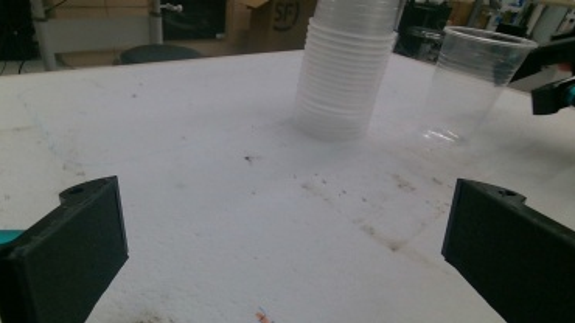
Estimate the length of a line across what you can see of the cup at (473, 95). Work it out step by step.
Physical size ≈ 10.1 cm
Endpoints: (460, 142), (492, 32)
Size in the image = √((492 − 460)² + (142 − 32)²) = 115 px
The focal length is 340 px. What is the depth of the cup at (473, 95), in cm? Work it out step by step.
Depth = focal length × physical size ÷ size in the image = 340 × 10.1 ÷ 115 = 29.9 cm
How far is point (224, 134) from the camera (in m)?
0.287
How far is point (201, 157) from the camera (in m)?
0.251
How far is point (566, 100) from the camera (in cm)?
26.7
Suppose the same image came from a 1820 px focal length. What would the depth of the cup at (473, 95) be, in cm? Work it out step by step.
Depth = focal length × physical size ÷ size in the image = 1820 × 10.1 ÷ 115 = 159.8 cm
